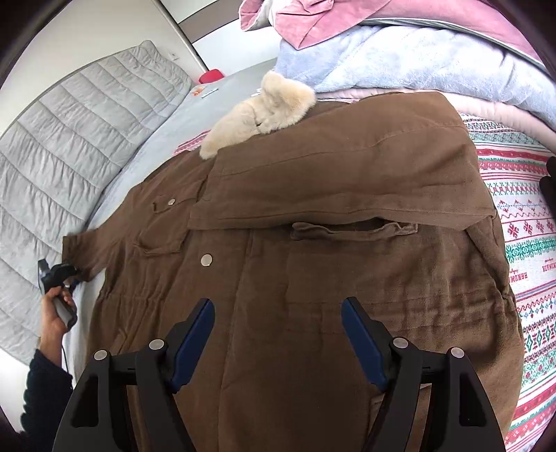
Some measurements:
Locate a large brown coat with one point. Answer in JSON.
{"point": [313, 250]}

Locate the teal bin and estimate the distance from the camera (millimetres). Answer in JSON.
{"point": null, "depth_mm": null}

